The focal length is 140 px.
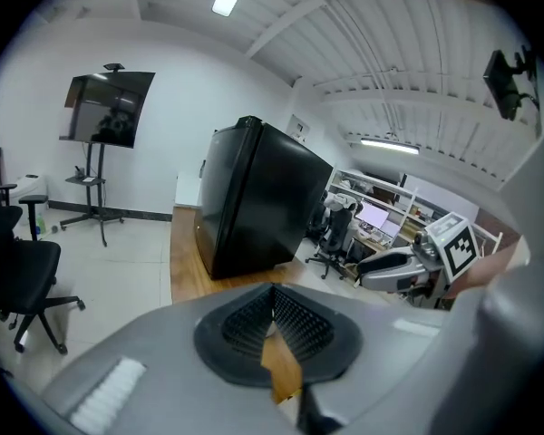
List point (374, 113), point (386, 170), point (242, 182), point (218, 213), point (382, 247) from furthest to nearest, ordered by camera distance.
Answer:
point (386, 170) > point (374, 113) > point (382, 247) > point (218, 213) > point (242, 182)

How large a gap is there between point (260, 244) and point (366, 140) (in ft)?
10.168

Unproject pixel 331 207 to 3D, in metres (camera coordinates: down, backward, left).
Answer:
(-0.141, -1.771, -0.805)

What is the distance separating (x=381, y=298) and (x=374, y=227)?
1.244 m

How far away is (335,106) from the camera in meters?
2.164

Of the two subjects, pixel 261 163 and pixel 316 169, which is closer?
pixel 261 163

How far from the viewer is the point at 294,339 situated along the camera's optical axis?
3.08 inches

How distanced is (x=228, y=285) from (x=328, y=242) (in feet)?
5.665

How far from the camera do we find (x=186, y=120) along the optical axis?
1.293 metres

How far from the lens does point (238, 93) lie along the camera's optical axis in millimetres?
1439

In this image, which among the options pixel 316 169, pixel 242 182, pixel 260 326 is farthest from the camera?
pixel 316 169

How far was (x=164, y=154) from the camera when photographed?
4.354 ft

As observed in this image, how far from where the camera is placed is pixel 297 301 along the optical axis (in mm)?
79

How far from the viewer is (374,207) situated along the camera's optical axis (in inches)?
87.27

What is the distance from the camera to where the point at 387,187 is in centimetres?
260.4

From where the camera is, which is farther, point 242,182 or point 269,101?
point 269,101

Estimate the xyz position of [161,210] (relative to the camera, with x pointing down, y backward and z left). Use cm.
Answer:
(-9.3, -158.1, 151.7)

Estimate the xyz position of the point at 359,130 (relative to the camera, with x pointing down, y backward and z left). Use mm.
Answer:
(-2076, -2639, -2105)

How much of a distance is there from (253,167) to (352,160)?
4408 millimetres

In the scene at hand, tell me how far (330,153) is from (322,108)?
1.057 meters

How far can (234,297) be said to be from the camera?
0.266ft

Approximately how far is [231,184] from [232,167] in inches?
1.60
